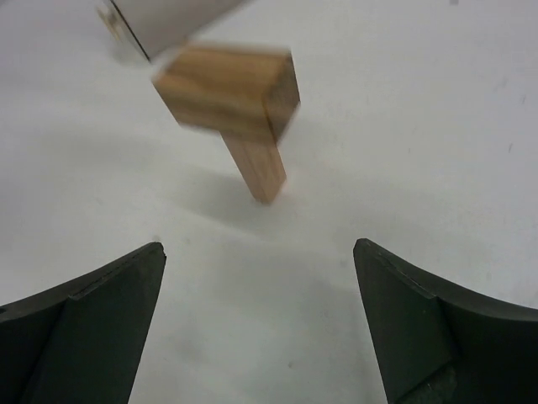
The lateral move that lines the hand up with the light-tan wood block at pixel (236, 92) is 0.009 metres to the left.
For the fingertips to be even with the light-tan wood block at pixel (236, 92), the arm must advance 0.043 metres.
